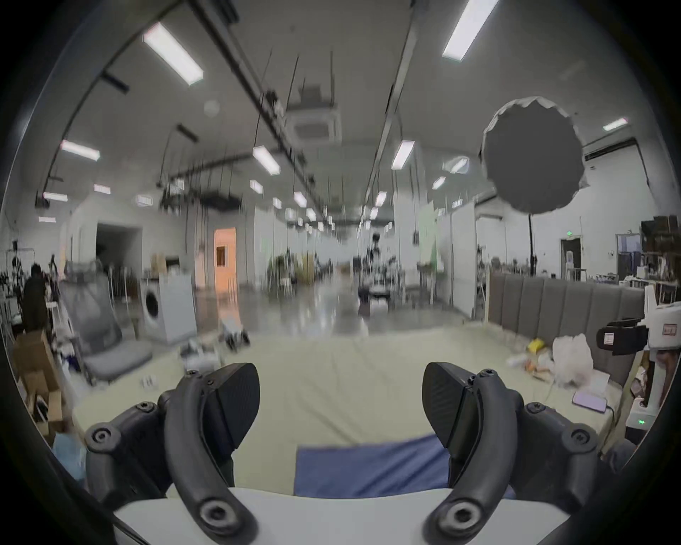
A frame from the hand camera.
Query: I need the actual distance from the point at (316, 402) to the point at (419, 421), not the on-screen one.
a. 34 centimetres b. 23 centimetres
Result: a. 34 centimetres
Query: Depth-wise, which is further back, the point at (316, 402) or the point at (446, 308)?
a. the point at (316, 402) b. the point at (446, 308)
Result: b. the point at (446, 308)
Query: Find how much deeper the point at (448, 304) is than the point at (474, 347) in this image.
a. 151 centimetres b. 280 centimetres c. 81 centimetres d. 520 centimetres
Result: b. 280 centimetres
Query: What's the depth of the point at (469, 132) in this frame?
a. 858 centimetres b. 452 centimetres
Result: b. 452 centimetres
Query: Give me the depth of the point at (462, 115).
a. 227 centimetres b. 386 centimetres c. 78 centimetres d. 133 centimetres
Result: b. 386 centimetres
